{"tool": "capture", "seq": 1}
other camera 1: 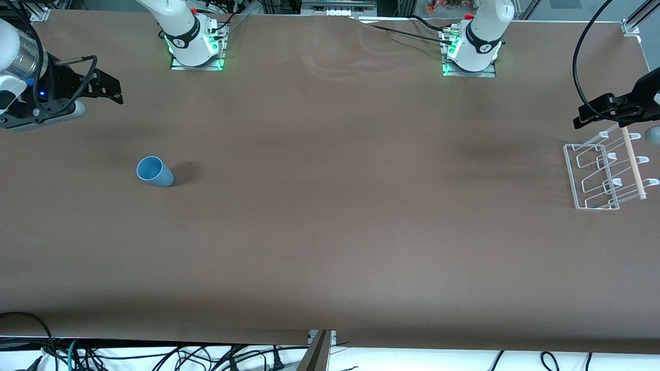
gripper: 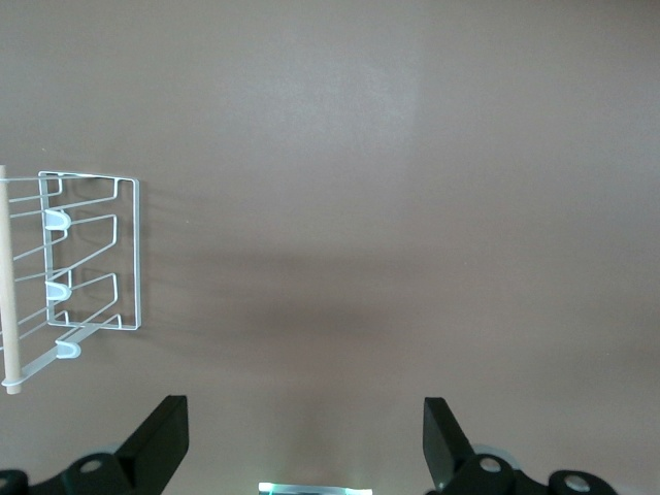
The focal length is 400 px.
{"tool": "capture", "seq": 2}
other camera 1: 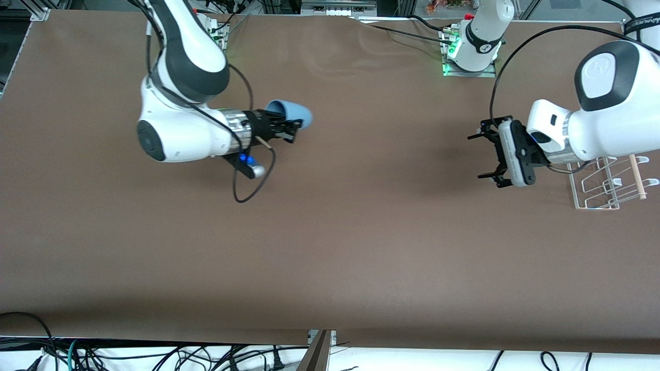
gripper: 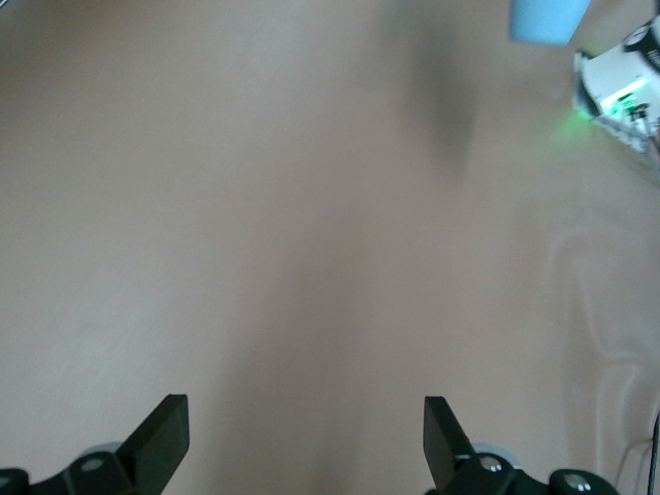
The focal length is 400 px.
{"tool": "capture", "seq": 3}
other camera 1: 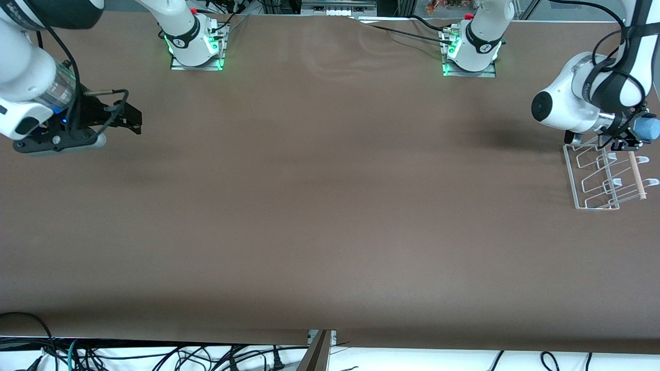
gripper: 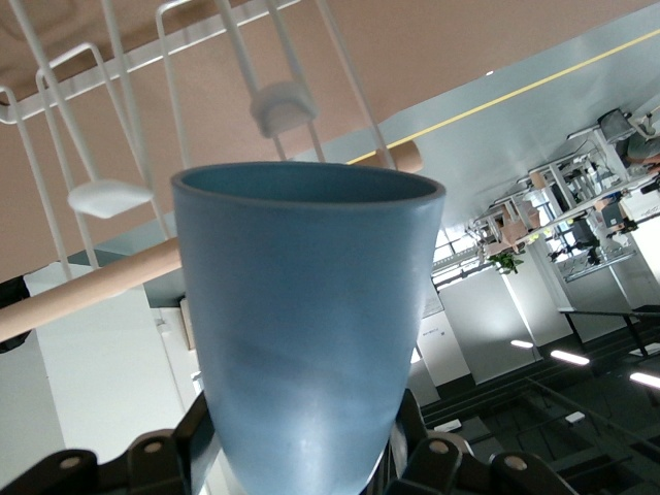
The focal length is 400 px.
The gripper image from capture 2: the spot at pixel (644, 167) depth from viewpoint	35 inches
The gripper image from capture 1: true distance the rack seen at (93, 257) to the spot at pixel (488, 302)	24 inches
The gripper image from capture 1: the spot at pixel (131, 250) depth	23 inches
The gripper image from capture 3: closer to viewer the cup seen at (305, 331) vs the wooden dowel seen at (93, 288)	the cup
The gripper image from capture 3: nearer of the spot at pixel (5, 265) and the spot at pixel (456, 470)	the spot at pixel (456, 470)
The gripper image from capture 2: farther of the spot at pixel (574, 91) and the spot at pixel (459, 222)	the spot at pixel (574, 91)
